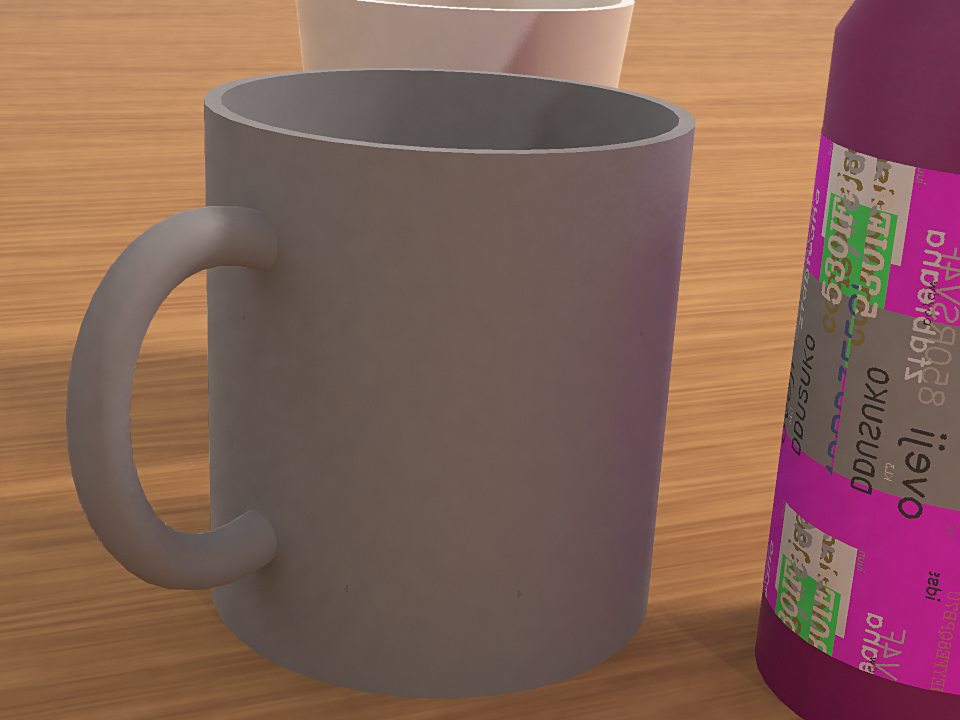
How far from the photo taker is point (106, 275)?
22.4cm

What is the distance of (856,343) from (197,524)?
0.509ft

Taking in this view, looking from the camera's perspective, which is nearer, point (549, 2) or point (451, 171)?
point (451, 171)

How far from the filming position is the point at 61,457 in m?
0.348

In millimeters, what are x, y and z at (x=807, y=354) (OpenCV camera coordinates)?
(56, -1, 247)

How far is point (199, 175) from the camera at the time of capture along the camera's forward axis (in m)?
0.647

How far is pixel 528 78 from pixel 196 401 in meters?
0.140

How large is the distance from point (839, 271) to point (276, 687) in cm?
12.3

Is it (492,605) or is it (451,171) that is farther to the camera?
(492,605)

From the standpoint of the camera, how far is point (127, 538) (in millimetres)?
233

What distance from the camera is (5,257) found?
0.508 meters

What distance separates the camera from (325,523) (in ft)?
0.820

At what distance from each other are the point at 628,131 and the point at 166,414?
15.5 centimetres

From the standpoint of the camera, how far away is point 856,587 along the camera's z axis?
0.242 m

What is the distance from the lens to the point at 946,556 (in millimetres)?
232

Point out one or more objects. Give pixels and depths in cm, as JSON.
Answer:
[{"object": "mug", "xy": [410, 373], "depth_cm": 23.7}]

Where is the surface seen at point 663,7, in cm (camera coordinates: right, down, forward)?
(19.3, -37.0, 150.6)
